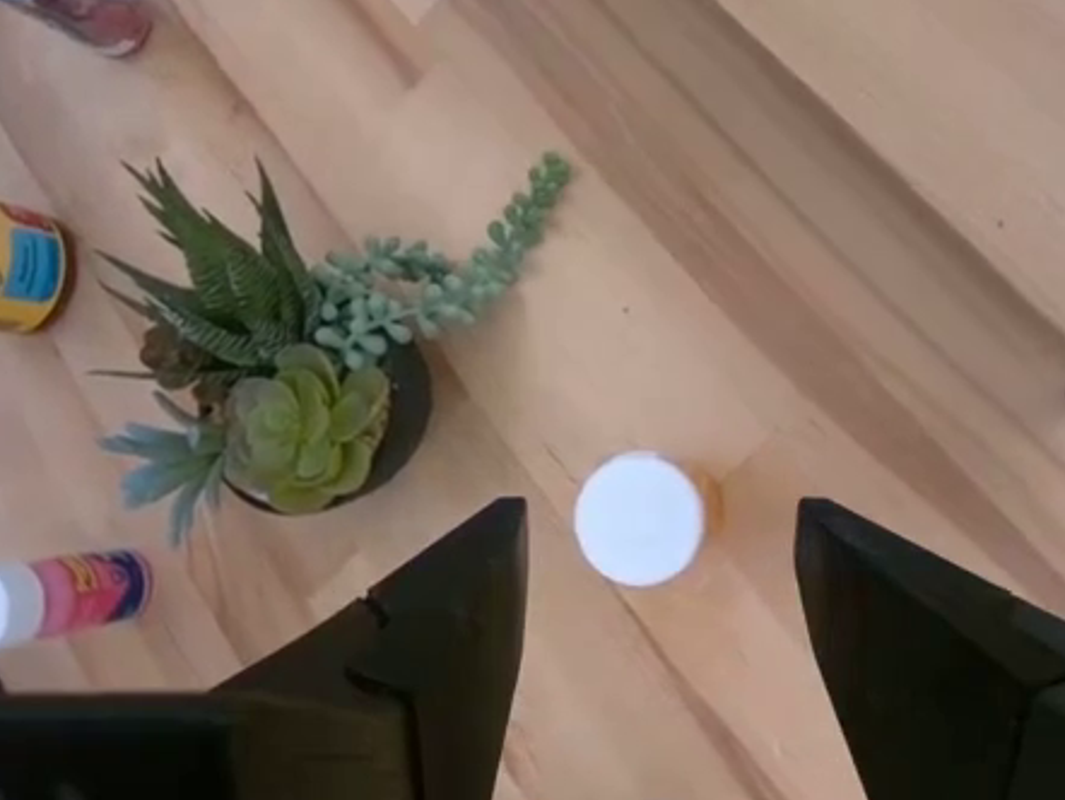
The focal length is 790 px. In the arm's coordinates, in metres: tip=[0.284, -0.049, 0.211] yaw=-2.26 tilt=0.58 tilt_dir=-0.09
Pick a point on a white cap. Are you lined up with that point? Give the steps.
White cap: pixel (642, 500)
Where the gripper would land: (818, 499)
Error right in the image ≈ -0.052 m
Error up in the image ≈ 0.001 m
Image right, in the arm's axes = (cos(yaw), sin(yaw)) = (cos(-2.26), sin(-2.26)) = (-0.636, -0.772)
Image up, in the arm's axes = (-sin(yaw), cos(yaw)) = (0.772, -0.636)
Move = error right × image right + error up × image up = -0.052 × (-0.636, -0.772) + 0.001 × (0.772, -0.636) = (0.034, 0.040) m
Target = tip + move = (0.284, -0.049) + (0.034, 0.040) = (0.318, -0.009) m
Length of the move = √(0.034² + 0.040²) = 0.052 m
Lined up (within 0.02 m)? 0.052 ≥ 0.02, so no
